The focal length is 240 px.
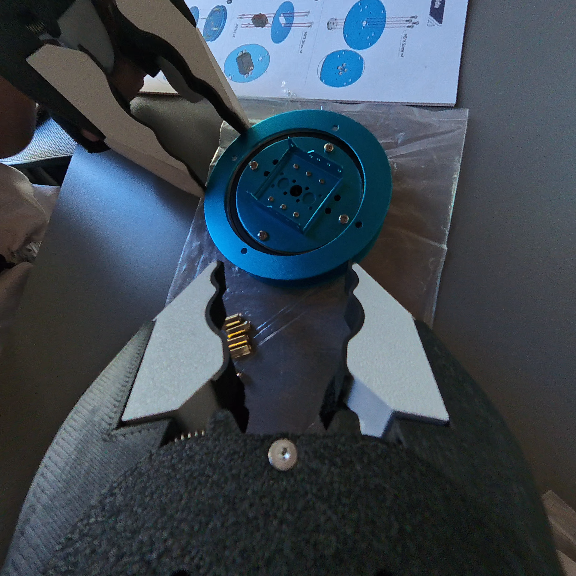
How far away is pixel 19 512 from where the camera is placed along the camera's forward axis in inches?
6.33

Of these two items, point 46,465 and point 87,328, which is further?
point 87,328

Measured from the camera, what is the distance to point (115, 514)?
1.65 inches

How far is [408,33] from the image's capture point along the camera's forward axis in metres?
0.19

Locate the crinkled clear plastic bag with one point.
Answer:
[414,174]

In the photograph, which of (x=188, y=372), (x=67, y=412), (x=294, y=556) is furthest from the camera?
(x=67, y=412)

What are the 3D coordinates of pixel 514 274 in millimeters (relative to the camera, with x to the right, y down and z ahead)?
(136, -8, 145)

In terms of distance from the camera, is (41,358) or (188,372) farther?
(41,358)

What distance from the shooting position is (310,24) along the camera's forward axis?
7.94 inches

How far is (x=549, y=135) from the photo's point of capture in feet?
0.52

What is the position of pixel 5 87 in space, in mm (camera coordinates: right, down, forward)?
(-261, -185, 224)

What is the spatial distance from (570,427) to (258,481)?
17.8 cm

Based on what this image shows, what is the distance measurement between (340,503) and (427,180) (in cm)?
18.4

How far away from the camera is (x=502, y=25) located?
0.578 feet

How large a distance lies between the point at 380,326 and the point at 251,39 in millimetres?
267

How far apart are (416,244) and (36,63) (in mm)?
227

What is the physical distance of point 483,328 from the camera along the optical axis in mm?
142

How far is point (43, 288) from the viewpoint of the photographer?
0.630 ft
